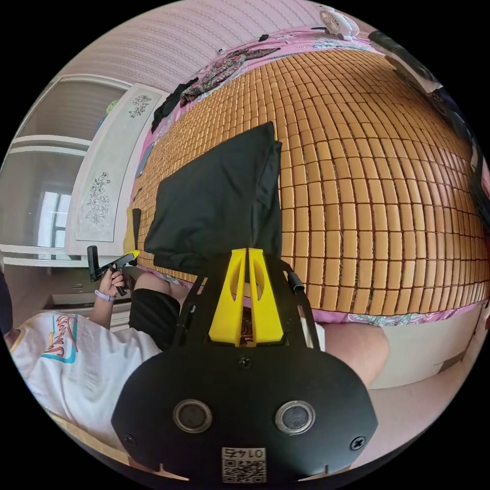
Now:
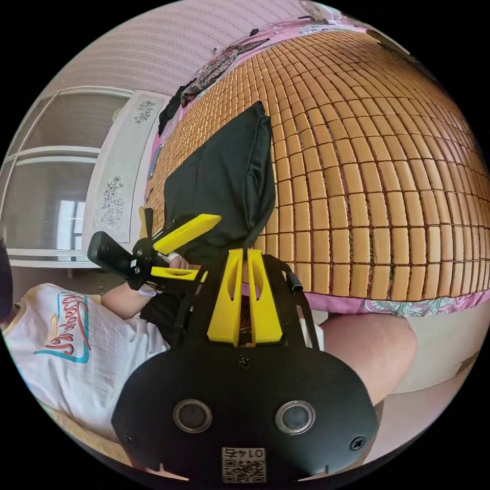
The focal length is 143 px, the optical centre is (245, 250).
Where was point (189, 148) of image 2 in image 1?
[186, 154]
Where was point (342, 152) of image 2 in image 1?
[343, 191]
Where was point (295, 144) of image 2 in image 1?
[301, 175]
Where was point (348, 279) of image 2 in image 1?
[336, 298]
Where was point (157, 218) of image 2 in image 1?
[145, 220]
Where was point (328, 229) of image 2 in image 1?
[323, 258]
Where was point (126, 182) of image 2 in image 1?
[114, 178]
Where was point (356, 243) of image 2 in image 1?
[345, 269]
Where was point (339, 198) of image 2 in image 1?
[335, 232]
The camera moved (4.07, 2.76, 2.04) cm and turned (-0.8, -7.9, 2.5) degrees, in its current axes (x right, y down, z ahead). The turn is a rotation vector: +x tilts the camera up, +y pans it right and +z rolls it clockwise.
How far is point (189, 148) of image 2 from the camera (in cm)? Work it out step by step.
Match in image 1: (186, 154)
Lens distortion: too large to triangulate
Depth ≈ 43.4 cm
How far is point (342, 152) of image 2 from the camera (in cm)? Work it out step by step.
Match in image 1: (343, 191)
Lens distortion: too large to triangulate
Depth ≈ 13.2 cm
